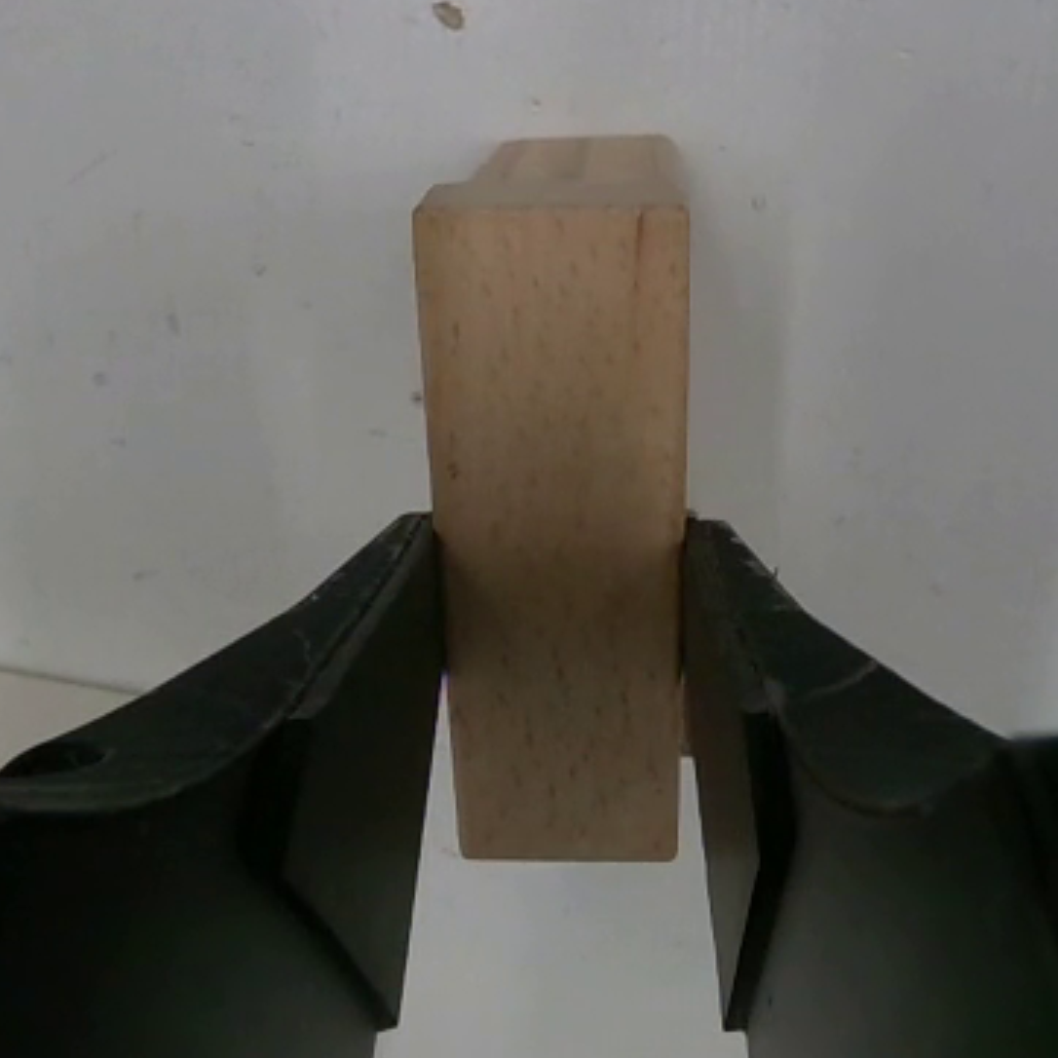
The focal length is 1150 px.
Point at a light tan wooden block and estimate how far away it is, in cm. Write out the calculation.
Location: (553, 255)
Endpoints: (434, 498), (682, 498)
Apparent size = 682 − 434 = 248 px
Physical size ≈ 2.9 cm
Depth = focal length × physical size ÷ apparent size = 1150 × 2.9 ÷ 248 = 13.4 cm
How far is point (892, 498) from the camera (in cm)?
22.3
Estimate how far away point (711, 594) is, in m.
0.115
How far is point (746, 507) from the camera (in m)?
0.225
